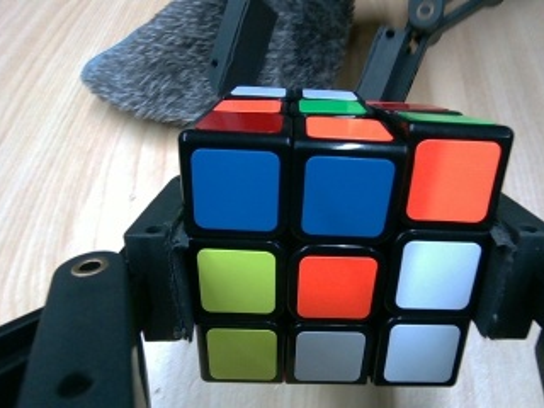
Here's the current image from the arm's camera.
In terms of distance to the camera, between the cube at column 337, row 255 and the spot at pixel column 131, row 140 the larger belongs to the spot at pixel column 131, row 140.
The z-distance from the camera to the spot at pixel column 250, row 175 is 65 millimetres.
A string stretched from the spot at pixel column 203, row 155 to the cube at column 337, row 255 would measure 31 millimetres.
